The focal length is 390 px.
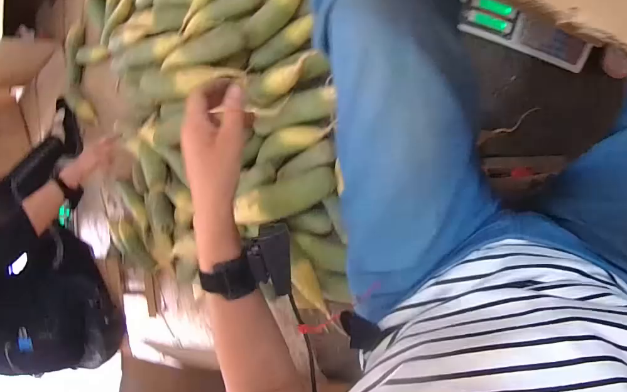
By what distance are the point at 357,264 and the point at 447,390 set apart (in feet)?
0.622

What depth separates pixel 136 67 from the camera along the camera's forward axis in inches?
33.34

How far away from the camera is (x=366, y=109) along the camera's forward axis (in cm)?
27.6

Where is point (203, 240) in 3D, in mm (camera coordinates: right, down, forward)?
(-101, 40, 339)

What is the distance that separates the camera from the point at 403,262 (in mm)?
348

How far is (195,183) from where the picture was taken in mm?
336

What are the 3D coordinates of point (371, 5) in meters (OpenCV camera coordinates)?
(0.035, -0.130, 0.240)

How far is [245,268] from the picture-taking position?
0.357m

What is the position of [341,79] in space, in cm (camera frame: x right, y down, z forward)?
(2.0, -8.7, 28.1)

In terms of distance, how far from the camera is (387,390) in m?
0.245

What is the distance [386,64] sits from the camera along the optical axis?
0.252 meters

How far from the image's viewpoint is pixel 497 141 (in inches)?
33.05

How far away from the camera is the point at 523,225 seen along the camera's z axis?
0.354m

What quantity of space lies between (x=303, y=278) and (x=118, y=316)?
0.580 meters
